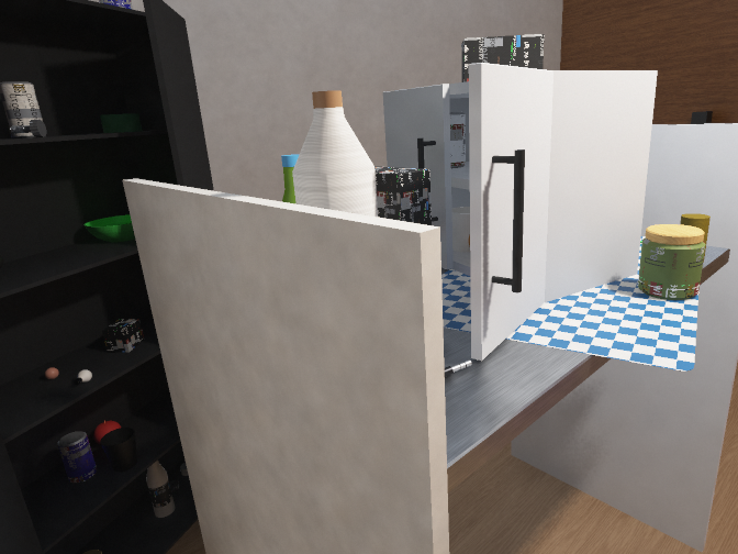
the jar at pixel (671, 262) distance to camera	0.7 m
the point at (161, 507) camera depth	1.6 m
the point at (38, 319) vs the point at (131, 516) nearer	The point at (38, 319)
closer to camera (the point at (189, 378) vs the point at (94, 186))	The point at (189, 378)
